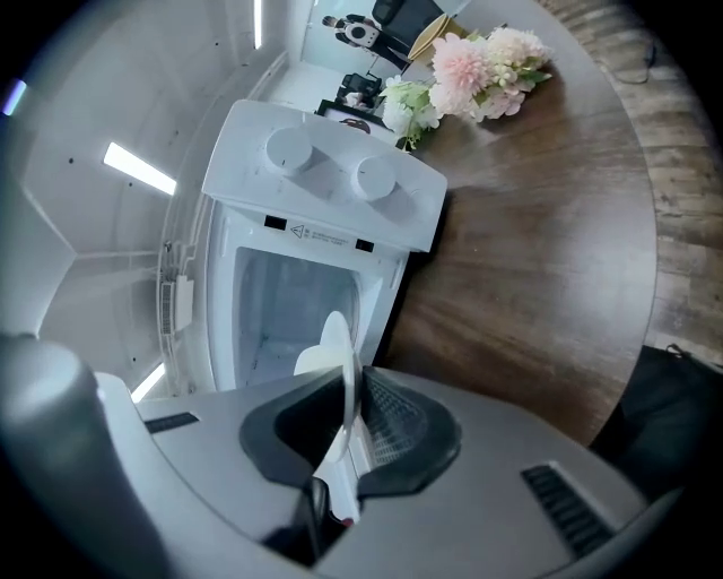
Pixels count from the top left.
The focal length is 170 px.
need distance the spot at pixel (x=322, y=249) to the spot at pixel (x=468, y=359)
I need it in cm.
I get 18.9 centimetres.
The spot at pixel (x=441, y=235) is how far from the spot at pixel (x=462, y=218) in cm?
It's about 3.5 centimetres.
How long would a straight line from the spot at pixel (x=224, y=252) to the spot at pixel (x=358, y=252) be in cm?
It's about 15.2 centimetres.
